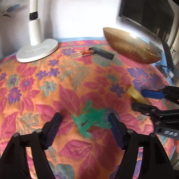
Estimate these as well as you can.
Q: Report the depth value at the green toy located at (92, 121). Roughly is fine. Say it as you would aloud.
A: One hundred nineteen millimetres.
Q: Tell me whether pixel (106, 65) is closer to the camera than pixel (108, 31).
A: Yes.
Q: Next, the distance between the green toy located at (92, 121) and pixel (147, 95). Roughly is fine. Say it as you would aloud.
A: One hundred thirty-nine millimetres.
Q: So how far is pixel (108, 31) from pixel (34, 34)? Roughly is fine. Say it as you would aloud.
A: Three hundred seven millimetres.
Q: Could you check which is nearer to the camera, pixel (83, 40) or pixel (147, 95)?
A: Pixel (147, 95).
